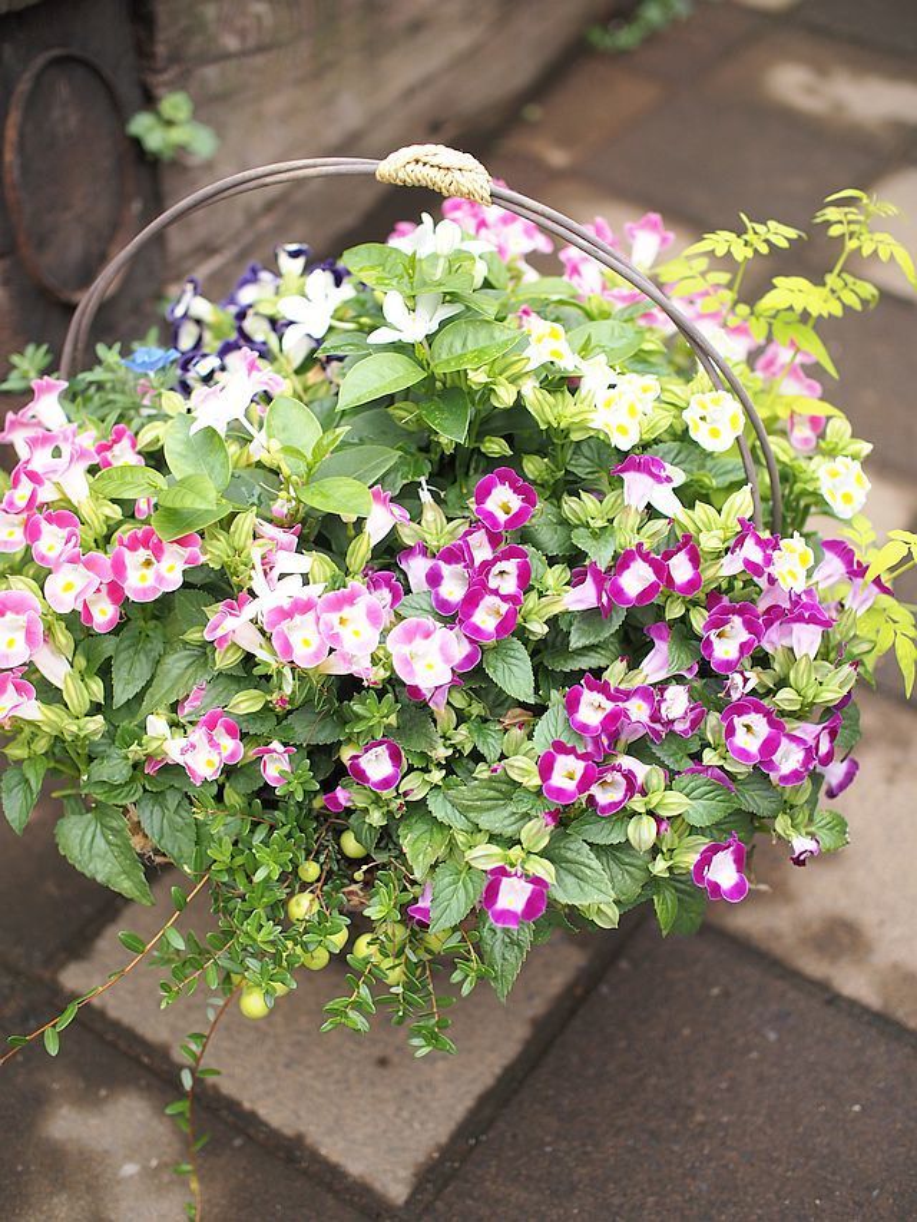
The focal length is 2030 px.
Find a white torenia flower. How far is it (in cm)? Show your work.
Position in the image: (311, 313)
Endpoints: (285, 355), (334, 275)
Apparent size = √((334 - 285)² + (355 - 275)²) = 94 px
Actual size ≈ 4.7 cm
Depth = focal length × actual size / apparent size = 2030 × 4.7 / 94 = 101.5 cm
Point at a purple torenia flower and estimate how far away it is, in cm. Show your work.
Position in the image: (731, 635)
Endpoints: (714, 669), (745, 603)
Apparent size = √((745 - 714)² + (669 - 603)²) = 73 px
Actual size ≈ 3.4 cm
Depth = focal length × actual size / apparent size = 2030 × 3.4 / 73 = 94.5 cm
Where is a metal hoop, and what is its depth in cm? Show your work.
Position in the image: (450, 181)
Endpoints: (175, 204), (742, 387)
Apparent size = √((742 - 175)² + (387 - 204)²) = 596 px
Actual size ≈ 28.1 cm
Depth = focal length × actual size / apparent size = 2030 × 28.1 / 596 = 95.7 cm
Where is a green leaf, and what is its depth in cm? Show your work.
Position in the image: (103, 851)
Endpoints: (69, 815), (151, 903)
Apparent size = √((151 - 69)² + (903 - 815)²) = 120 px
Actual size ≈ 5.7 cm
Depth = focal length × actual size / apparent size = 2030 × 5.7 / 120 = 96.4 cm
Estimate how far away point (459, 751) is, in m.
0.960
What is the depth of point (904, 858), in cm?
121.0
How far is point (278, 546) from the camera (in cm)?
94.1
